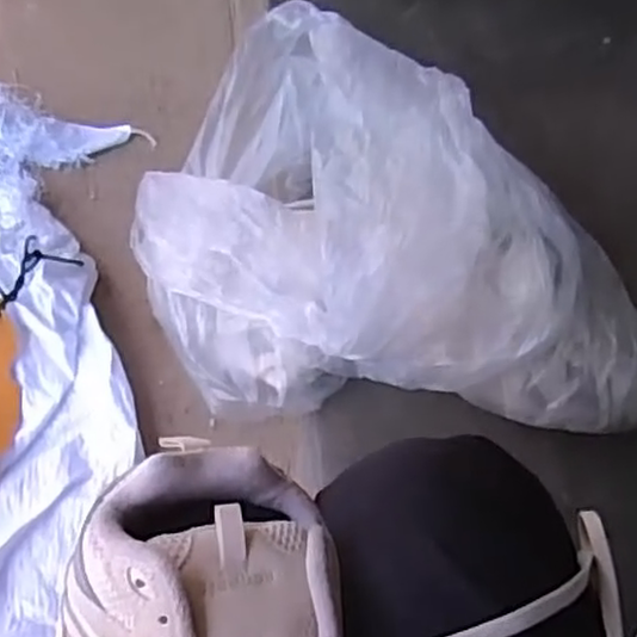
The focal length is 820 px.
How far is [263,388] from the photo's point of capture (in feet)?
2.646

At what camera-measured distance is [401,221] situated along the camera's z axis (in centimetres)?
67.9

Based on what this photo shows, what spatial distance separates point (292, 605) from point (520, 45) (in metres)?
0.985

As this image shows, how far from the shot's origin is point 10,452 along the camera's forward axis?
2.641 feet

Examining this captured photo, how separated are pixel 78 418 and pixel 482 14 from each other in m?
0.786

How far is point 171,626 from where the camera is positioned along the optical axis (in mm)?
311

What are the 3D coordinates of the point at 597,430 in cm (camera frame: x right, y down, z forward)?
(26.5, 10.6, 78.1)

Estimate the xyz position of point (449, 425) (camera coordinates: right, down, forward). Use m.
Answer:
(0.135, 0.111, 0.848)

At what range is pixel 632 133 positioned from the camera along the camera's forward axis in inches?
42.35

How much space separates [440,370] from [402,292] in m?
0.117

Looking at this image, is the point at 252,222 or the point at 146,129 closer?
the point at 252,222

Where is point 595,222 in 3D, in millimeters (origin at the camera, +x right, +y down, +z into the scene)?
(329, -114, 982)

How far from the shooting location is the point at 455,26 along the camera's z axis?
1153 millimetres

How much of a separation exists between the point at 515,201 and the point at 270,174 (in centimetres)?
27.7

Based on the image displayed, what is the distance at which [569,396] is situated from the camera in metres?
0.732

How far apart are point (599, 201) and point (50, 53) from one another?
746 mm

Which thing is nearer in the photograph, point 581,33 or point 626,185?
point 626,185

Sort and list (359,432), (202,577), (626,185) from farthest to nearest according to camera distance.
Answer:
(626,185) > (359,432) > (202,577)

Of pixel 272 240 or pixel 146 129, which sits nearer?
pixel 272 240

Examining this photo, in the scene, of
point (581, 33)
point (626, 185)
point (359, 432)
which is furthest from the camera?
point (581, 33)

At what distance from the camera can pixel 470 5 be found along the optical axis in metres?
1.183

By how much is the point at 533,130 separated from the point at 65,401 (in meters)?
0.661

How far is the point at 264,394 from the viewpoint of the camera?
80.6cm
